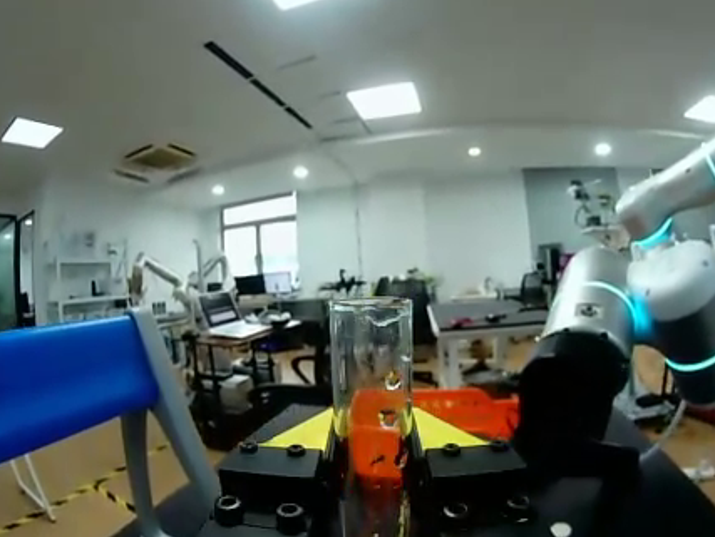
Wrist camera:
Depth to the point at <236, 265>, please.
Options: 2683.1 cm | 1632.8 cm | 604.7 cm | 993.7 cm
604.7 cm

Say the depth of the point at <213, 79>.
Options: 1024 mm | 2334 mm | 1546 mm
2334 mm

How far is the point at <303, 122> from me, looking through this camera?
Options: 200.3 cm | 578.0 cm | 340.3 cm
340.3 cm

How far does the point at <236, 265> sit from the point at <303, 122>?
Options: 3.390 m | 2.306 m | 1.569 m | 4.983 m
3.390 m

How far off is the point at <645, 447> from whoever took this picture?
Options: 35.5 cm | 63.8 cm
35.5 cm

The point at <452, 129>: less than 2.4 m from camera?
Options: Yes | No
No

